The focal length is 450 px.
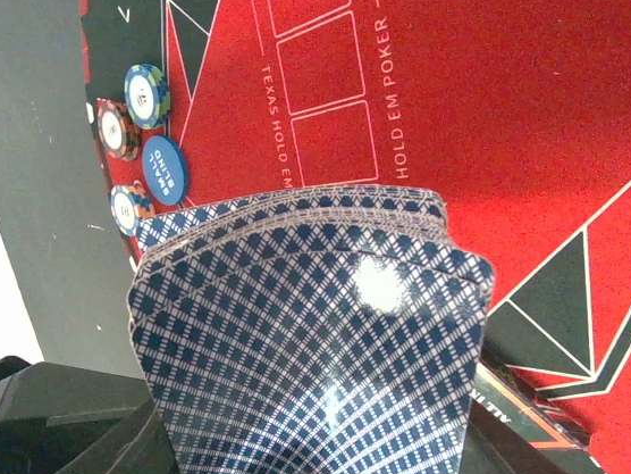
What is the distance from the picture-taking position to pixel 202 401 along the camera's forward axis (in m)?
0.073

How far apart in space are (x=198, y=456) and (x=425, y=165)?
0.485 ft

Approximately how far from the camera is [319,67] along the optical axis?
0.209 metres

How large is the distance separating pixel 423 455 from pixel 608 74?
134mm

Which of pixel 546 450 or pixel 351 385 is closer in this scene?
pixel 351 385

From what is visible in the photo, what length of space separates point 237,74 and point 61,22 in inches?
8.10

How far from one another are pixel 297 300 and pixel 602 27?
13.9 centimetres

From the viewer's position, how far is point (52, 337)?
58.7 centimetres

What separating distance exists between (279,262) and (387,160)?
14.4cm

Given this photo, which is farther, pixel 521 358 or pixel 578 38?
pixel 521 358

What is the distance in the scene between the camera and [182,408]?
0.238 ft

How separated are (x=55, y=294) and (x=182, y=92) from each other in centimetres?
38.7

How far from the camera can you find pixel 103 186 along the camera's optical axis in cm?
37.5

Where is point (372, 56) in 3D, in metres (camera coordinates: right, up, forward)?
(0.024, 0.076, 0.191)

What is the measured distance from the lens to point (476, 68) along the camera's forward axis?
0.167 meters

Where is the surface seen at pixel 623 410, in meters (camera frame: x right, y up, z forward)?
(0.115, -0.065, 0.166)

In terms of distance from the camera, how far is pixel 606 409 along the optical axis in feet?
0.557

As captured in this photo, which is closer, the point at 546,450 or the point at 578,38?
the point at 578,38

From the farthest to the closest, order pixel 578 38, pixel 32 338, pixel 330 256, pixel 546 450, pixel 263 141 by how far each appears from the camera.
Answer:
pixel 32 338 > pixel 263 141 > pixel 546 450 > pixel 578 38 > pixel 330 256

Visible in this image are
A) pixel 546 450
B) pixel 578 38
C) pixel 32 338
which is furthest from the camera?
pixel 32 338

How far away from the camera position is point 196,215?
79mm

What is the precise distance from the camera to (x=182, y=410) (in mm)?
73

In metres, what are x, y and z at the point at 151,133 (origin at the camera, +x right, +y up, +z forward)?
(-0.114, 0.072, 0.307)
